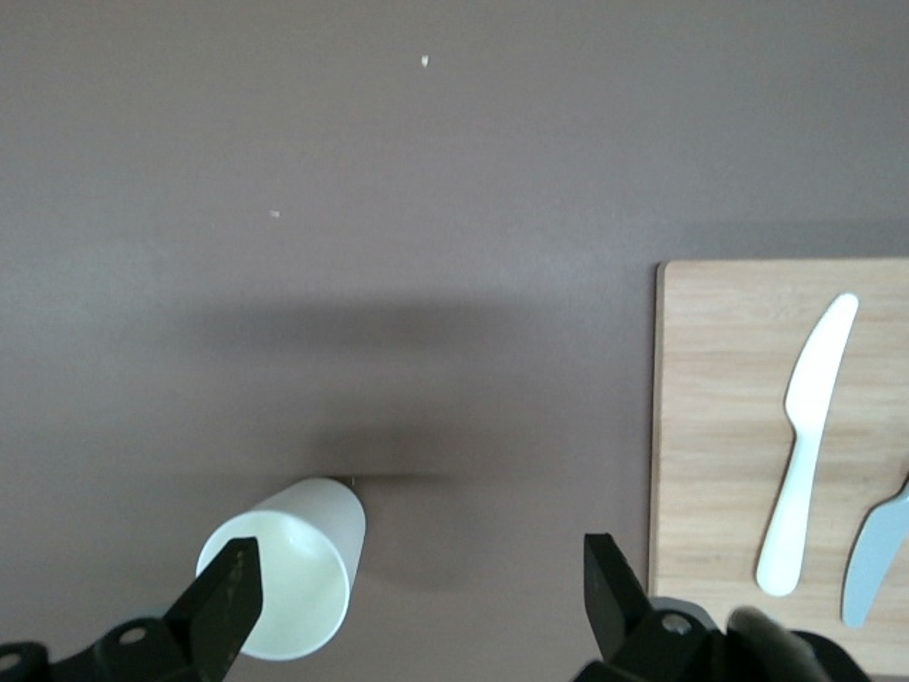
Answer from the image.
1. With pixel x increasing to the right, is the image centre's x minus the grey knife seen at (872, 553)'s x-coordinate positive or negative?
Negative
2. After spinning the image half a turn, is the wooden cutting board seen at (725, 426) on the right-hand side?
No
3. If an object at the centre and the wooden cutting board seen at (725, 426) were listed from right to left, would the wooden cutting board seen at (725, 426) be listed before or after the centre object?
Before
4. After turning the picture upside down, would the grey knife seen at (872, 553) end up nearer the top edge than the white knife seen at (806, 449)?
Yes
